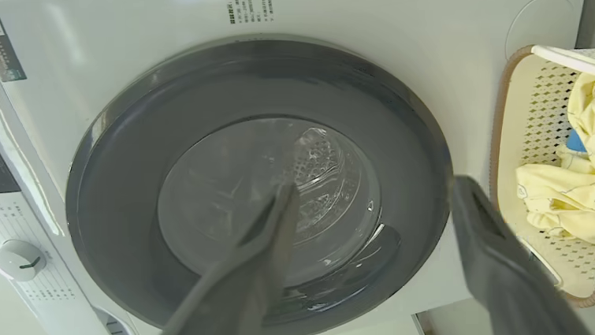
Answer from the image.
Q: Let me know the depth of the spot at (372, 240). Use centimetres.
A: Approximately 58.9 cm.
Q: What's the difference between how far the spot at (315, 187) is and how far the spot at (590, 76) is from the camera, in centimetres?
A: I'd say 18.6 cm.
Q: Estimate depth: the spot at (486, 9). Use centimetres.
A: Approximately 42.7 cm.
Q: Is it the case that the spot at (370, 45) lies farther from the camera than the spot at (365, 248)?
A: nope
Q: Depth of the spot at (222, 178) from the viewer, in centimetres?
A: It's about 54.4 cm away.
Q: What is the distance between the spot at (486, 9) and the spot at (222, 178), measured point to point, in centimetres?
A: That's roughly 39.7 cm.
